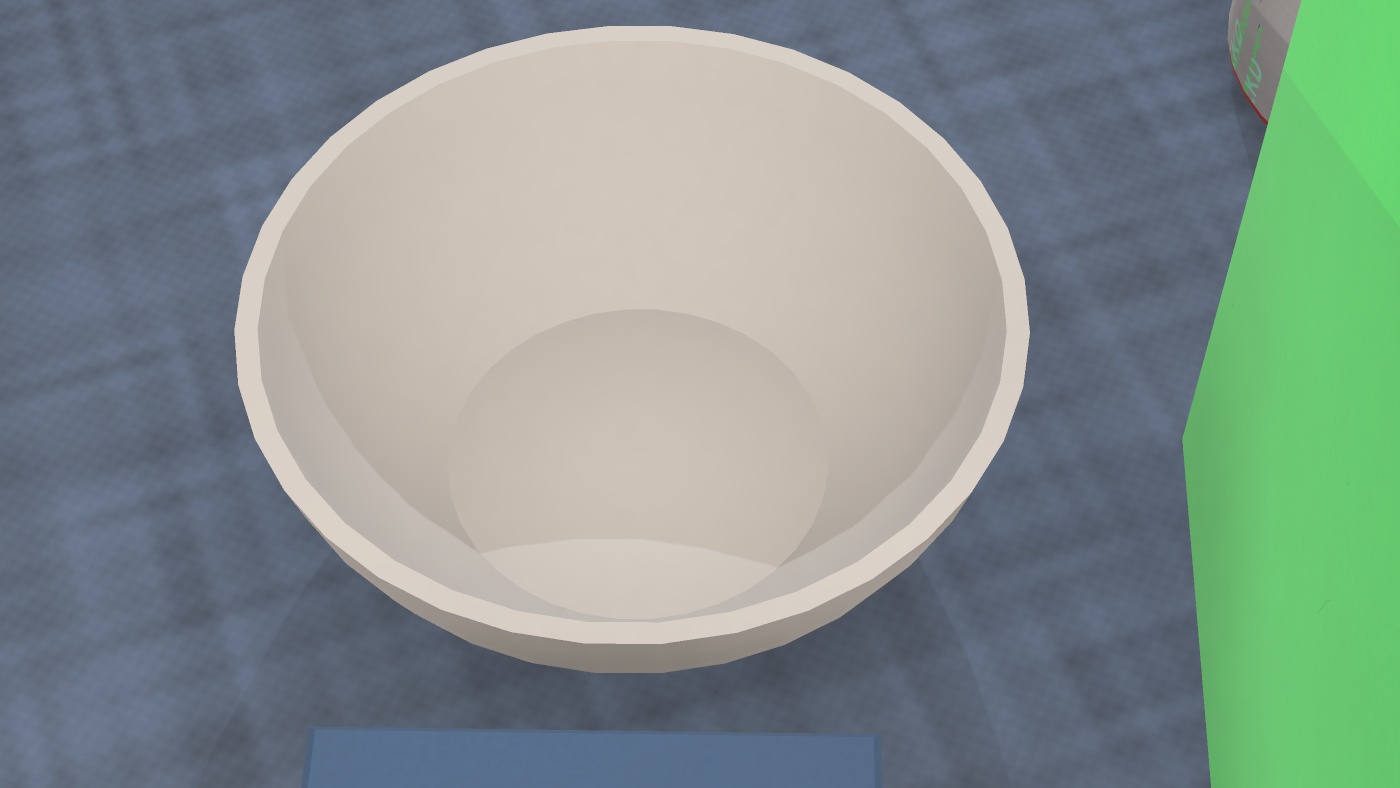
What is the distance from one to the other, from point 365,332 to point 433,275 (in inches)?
0.60

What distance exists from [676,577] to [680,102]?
0.071 m

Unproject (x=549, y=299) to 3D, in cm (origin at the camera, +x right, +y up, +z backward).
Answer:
(-2.2, 1.4, -35.8)

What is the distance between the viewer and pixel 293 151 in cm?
38.5

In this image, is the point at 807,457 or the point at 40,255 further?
the point at 40,255

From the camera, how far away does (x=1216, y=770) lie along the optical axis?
0.313 metres

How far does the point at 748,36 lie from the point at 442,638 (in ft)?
0.408

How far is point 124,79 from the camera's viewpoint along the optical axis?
394 mm

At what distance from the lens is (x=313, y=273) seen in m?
0.331

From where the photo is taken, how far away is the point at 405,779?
0.250 metres

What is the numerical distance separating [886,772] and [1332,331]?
3.66 inches

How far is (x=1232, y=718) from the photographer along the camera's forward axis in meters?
0.304

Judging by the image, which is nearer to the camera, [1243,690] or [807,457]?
[1243,690]

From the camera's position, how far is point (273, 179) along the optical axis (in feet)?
1.250

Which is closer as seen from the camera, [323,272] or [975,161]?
[323,272]

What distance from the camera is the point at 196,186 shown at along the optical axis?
0.380 metres

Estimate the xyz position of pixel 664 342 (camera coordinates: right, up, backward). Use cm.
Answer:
(-0.5, 0.8, -35.6)
